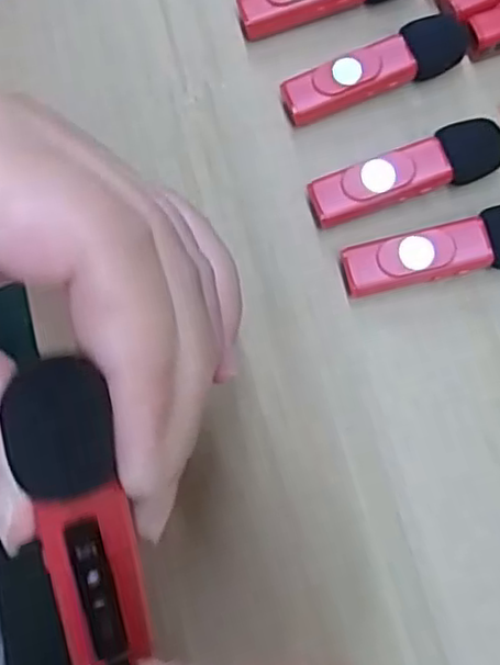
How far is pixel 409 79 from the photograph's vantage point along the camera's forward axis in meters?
0.245

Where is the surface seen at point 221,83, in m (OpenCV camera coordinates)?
(-0.010, -0.090, 0.259)

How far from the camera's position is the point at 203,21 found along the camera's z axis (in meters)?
0.262

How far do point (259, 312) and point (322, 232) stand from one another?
3.4 cm

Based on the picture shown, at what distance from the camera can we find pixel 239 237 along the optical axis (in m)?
0.243

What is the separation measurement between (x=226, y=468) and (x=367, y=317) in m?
0.063

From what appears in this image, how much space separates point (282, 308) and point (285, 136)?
0.061 metres

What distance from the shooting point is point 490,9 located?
0.238 metres

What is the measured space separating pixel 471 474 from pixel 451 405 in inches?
0.81

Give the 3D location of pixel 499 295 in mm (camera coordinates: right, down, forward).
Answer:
(80, -13, 238)

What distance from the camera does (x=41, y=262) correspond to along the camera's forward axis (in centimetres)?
12.6

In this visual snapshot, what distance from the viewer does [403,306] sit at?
0.784ft

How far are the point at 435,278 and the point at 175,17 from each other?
0.443ft

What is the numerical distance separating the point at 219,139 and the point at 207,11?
5.2 centimetres

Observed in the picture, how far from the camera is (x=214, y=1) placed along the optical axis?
0.865ft

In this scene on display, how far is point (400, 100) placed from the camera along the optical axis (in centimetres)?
25.1

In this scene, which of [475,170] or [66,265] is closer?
[66,265]

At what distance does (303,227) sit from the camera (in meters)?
0.246

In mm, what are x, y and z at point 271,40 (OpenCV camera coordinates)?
(8, -107, 258)
